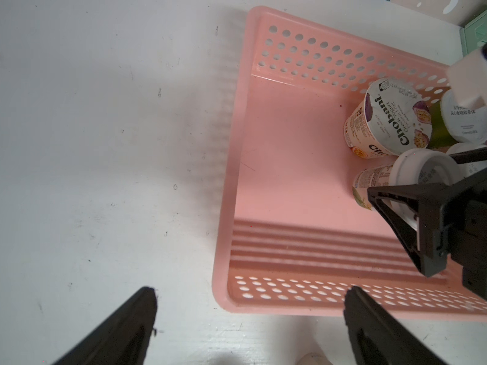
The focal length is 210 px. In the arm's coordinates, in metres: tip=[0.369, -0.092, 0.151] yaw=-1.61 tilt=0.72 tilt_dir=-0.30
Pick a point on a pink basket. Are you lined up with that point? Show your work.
Pink basket: at (302, 245)
Spot straight below the gripper: (234, 270)
Gap right in the image ~ 0.094 m
Gap up in the image ~ 0.009 m
Image right, in the arm's axes = (cos(yaw), sin(yaw)) = (cos(-1.61), sin(-1.61)) = (-0.039, -0.999)
Image up, in the arm's axes = (-sin(yaw), cos(yaw)) = (0.999, -0.039)
Move = gap right * image right + gap up * image up = 0.094 * (-0.039, -0.999) + 0.009 * (0.999, -0.039) = (0.005, -0.094) m
Target = tip + move = (0.369, -0.092) + (0.005, -0.094) = (0.374, -0.186) m
Distance to move = sqrt(0.005**2 + (-0.094)**2) = 0.094 m
Lined up (within 0.02 m)? 0.094 >= 0.02, so no
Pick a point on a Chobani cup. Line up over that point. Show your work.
Chobani cup: at (387, 127)
Spot straight below the gripper: (234, 270)
Gap right in the image ~ 0.177 m
Gap up in the image ~ 0.133 m
Image right, in the arm's axes = (cos(yaw), sin(yaw)) = (cos(-1.61), sin(-1.61)) = (-0.039, -0.999)
Image up, in the arm's axes = (-sin(yaw), cos(yaw)) = (0.999, -0.039)
Move = gap right * image right + gap up * image up = 0.177 * (-0.039, -0.999) + 0.133 * (0.999, -0.039) = (0.126, -0.182) m
Target = tip + move = (0.369, -0.092) + (0.126, -0.182) = (0.495, -0.274) m
Distance to move = sqrt(0.126**2 + (-0.182)**2) = 0.221 m
Lined up already (within 0.02 m)? 0.221 >= 0.02, so no
